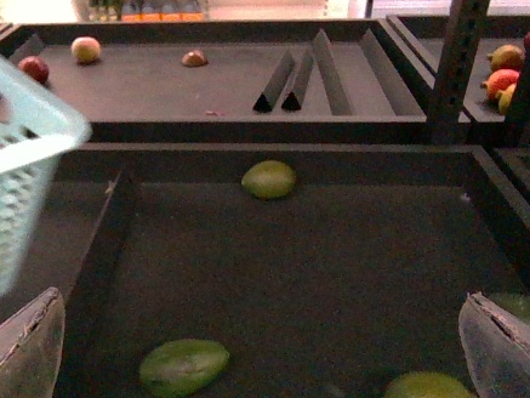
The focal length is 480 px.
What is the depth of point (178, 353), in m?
0.518
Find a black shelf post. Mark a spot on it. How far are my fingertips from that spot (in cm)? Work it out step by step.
Where the fingertips would meet: at (260, 309), depth ≈ 10.0 cm
Black shelf post: at (465, 13), depth ≈ 74.4 cm
Forward = object depth − fingertip depth = 74.4 − 10.0 = 64.4 cm
Right of the fingertips ≈ 36.9 cm
Down from the fingertips ≈ -31.4 cm
Straight-line distance = √(forward² + right² + down²) = √(64.4² + 36.9² + (-31.4)²) = 80.6 cm
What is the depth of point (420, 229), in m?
0.777
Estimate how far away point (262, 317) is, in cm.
62.7
